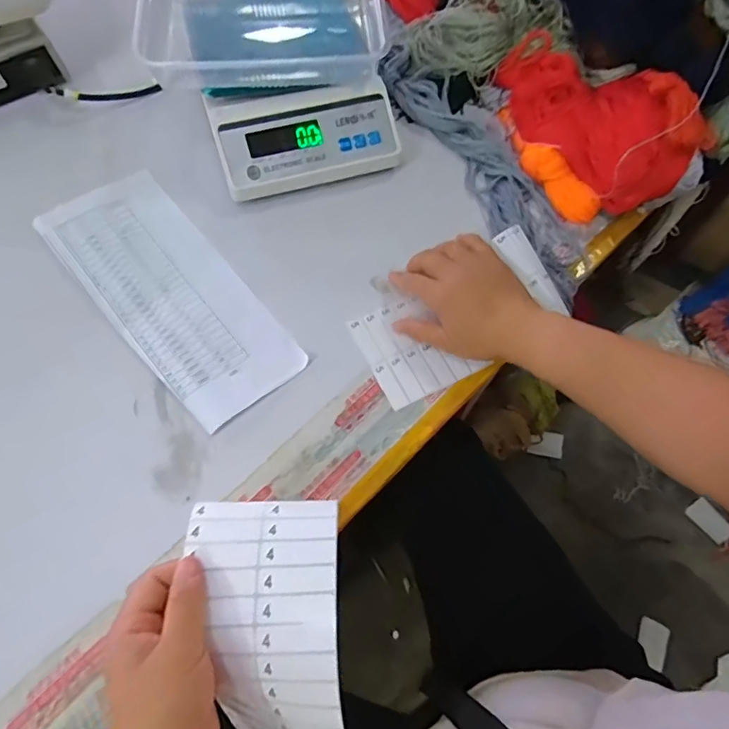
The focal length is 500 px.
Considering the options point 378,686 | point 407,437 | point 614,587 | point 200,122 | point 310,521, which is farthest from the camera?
point 614,587

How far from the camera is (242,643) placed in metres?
0.316

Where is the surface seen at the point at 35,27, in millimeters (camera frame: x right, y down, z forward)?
(-354, -364, 556)

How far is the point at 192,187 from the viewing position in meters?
0.556

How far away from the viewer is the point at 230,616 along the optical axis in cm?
32.1

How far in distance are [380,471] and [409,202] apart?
0.306m

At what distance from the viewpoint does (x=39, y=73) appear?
575mm

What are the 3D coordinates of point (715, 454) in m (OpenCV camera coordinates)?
(0.249, 0.064, 0.350)

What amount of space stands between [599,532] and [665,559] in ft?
0.401

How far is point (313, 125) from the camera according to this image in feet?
1.750

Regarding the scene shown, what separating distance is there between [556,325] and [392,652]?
0.726m

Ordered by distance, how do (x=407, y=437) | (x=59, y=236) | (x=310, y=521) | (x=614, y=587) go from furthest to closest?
(x=614, y=587) > (x=59, y=236) > (x=407, y=437) > (x=310, y=521)

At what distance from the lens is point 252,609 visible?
32.2 centimetres

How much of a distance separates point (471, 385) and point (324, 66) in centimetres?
35.5

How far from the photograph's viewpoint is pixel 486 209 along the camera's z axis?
1.796 ft

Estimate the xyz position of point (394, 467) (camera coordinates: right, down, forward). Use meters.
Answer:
(0.026, 0.089, 0.436)

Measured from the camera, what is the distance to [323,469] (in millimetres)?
438

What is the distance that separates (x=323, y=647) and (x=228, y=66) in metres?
0.523

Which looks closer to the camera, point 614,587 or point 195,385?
point 195,385

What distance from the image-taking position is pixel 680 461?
36.9cm

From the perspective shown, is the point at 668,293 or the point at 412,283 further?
the point at 668,293

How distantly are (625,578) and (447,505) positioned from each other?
576 mm

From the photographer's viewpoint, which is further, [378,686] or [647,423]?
[378,686]
